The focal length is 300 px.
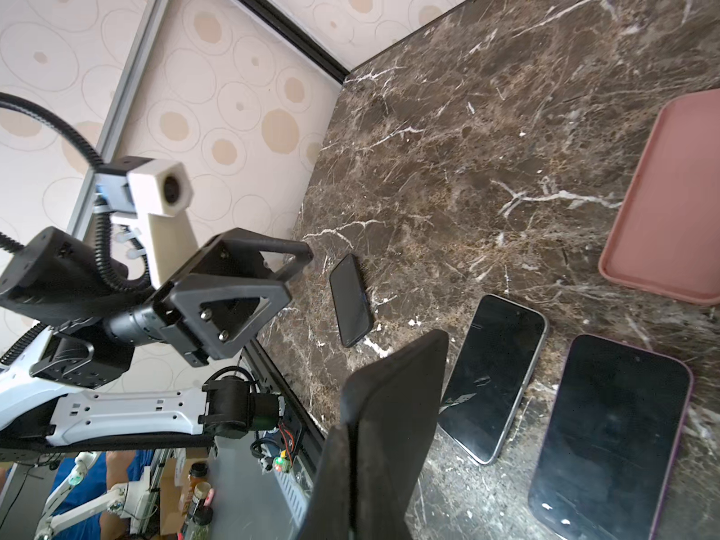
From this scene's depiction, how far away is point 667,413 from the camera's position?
0.206 m

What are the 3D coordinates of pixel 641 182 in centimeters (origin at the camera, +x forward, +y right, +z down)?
(25.5, 23.4, -6.8)

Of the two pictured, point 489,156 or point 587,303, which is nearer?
point 587,303

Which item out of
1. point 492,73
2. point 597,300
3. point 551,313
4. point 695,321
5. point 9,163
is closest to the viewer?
point 695,321

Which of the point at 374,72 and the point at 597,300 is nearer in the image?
the point at 597,300

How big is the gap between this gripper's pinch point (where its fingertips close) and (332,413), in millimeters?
428

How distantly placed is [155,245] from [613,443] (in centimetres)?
36.0

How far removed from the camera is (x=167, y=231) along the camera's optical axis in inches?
8.91

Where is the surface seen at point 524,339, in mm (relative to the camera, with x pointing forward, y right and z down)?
(287, 154, 61)

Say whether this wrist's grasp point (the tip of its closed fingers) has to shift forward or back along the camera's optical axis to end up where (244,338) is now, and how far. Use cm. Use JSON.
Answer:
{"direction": "forward", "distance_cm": 13.0}

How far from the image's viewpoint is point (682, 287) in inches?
8.73

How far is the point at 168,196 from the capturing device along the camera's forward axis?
210mm

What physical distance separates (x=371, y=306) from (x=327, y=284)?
5.96 inches

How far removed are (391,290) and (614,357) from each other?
26.8 cm

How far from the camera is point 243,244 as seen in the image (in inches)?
10.12

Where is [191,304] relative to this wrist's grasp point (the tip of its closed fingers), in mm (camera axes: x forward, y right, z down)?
(114, -115, -27)

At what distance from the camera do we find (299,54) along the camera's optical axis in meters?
0.799

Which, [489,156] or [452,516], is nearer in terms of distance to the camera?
[452,516]

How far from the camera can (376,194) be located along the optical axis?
551 mm

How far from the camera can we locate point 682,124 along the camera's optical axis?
0.244m

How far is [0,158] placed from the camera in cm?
54.2

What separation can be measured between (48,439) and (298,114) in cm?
78.9

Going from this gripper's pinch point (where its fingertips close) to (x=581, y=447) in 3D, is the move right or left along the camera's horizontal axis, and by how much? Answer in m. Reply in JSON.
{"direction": "right", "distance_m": 0.173}

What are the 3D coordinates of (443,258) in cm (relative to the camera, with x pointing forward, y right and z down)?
(39.7, 10.8, -1.5)

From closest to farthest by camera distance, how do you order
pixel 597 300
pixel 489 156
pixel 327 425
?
pixel 597 300 → pixel 489 156 → pixel 327 425

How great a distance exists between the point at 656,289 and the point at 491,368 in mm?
141

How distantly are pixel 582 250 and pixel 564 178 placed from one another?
0.075 meters
